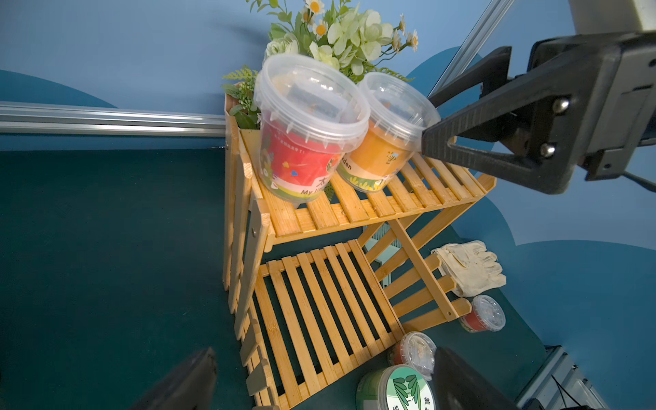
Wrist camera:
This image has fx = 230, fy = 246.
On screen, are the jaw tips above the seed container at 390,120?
no

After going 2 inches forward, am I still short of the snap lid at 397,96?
yes

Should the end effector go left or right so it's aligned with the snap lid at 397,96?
right

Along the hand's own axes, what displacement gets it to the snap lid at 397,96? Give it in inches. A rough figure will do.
2 inches right, 4 inches up and 5 inches forward

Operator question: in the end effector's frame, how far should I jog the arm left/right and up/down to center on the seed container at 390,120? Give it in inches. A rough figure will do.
2 inches right and 3 inches up

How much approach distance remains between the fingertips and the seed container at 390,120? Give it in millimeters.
100 millimeters

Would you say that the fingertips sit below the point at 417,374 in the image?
no

